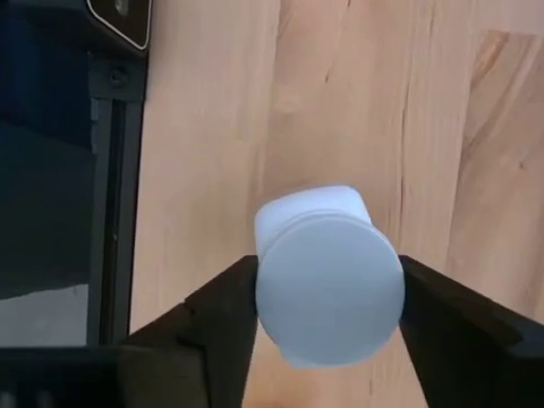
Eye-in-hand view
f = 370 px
What's the distance from my viewpoint to pixel (x=330, y=68)? Answer: I'd estimate 6.3 inches.
In this image, is pixel (x=422, y=226) over 10 inches away from the camera? Answer: no
i need the depth for pixel (x=399, y=156) Answer: I'd say 6.4 inches.
Measure pixel (x=523, y=128) to pixel (x=330, y=68), straight line. Answer: 3.7 inches or so.
For this image, determine the depth of pixel (x=253, y=246). Answer: Its depth is about 6.6 inches.
